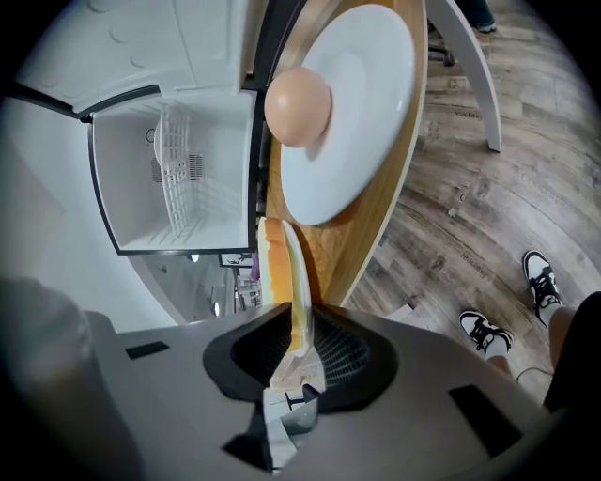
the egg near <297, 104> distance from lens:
6 centimeters.
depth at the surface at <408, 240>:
68 centimeters.
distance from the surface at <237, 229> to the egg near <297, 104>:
43 centimeters.
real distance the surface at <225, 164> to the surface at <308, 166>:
46 centimeters.
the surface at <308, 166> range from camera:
10 centimeters.
